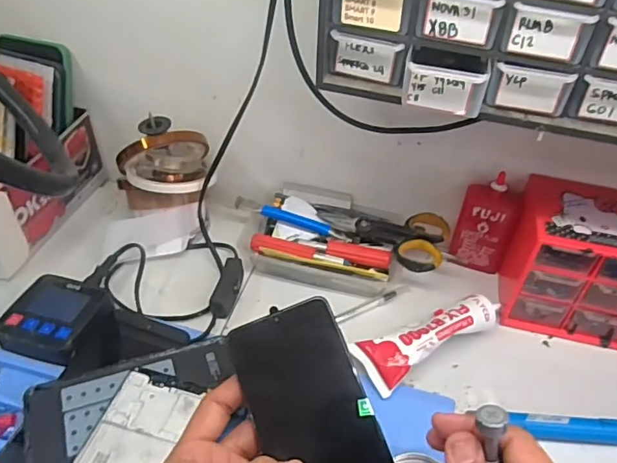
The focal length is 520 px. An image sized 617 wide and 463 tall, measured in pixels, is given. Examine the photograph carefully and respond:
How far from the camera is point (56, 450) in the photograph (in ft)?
1.26

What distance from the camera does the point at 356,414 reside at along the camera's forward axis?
330 millimetres

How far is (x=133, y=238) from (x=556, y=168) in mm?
434

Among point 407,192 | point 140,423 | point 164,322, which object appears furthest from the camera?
point 407,192

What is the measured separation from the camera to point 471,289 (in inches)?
21.41

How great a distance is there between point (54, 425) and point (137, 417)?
2.27 inches

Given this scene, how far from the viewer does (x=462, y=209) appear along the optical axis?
52.1 centimetres

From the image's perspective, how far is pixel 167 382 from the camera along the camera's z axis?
1.387ft

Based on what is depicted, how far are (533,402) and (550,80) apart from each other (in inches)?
11.38

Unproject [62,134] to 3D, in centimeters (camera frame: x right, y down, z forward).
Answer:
(-25.4, -10.1, 56.3)

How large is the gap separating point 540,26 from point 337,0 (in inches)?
5.00

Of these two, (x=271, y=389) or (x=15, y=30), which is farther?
(x=15, y=30)

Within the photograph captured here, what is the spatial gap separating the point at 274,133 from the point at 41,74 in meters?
0.22

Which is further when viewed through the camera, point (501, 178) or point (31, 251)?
point (31, 251)

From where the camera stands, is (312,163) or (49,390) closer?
(49,390)

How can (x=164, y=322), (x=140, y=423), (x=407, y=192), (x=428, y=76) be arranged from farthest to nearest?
1. (x=407, y=192)
2. (x=164, y=322)
3. (x=140, y=423)
4. (x=428, y=76)

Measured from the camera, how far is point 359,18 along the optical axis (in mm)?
332

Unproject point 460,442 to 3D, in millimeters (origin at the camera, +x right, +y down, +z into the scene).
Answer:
(85, 118, 282)

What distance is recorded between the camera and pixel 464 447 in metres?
0.28

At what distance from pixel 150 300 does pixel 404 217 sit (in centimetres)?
27.2

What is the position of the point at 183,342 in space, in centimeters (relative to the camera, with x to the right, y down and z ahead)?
(-10.7, 9.7, 46.2)

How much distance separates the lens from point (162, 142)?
0.53 meters

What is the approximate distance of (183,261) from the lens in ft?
1.77
